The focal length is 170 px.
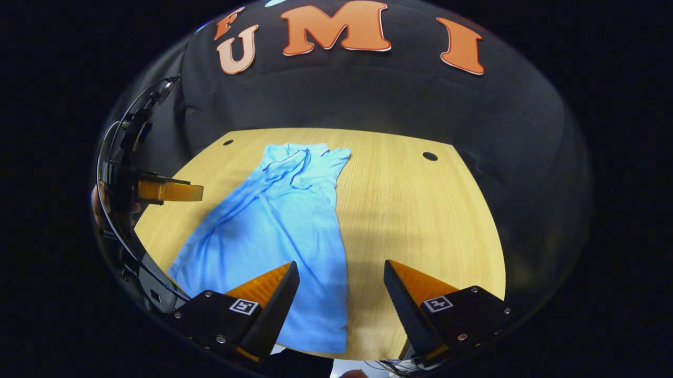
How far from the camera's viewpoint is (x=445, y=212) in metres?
0.313

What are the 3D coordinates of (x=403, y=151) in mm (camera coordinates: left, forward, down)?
(-213, 510, -153)

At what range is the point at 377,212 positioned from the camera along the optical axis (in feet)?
1.060

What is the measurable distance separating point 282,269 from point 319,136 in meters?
0.577

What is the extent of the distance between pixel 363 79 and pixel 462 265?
2.075 feet

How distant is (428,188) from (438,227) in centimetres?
12.8

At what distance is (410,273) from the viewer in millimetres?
110

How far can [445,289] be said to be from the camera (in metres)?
0.078

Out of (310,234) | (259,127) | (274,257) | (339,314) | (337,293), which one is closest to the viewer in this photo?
(339,314)

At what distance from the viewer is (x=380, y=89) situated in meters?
0.453

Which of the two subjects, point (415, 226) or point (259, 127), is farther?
point (259, 127)

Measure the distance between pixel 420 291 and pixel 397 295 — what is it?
0.065 ft

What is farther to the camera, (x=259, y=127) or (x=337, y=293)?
(x=259, y=127)

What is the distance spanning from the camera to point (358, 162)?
46.0cm

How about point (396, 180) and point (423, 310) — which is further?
point (396, 180)

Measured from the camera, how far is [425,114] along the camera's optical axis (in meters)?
0.486

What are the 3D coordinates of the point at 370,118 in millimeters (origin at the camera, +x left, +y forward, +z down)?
(-124, 567, -315)

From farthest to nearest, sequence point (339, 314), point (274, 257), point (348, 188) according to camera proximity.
point (348, 188) > point (274, 257) > point (339, 314)

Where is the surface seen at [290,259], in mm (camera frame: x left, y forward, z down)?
(76, 245, 122)

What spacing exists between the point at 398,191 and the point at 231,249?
375 mm

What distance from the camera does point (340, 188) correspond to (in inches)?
14.93

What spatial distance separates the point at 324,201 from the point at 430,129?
0.522m

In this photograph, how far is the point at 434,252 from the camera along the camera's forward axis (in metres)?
0.248
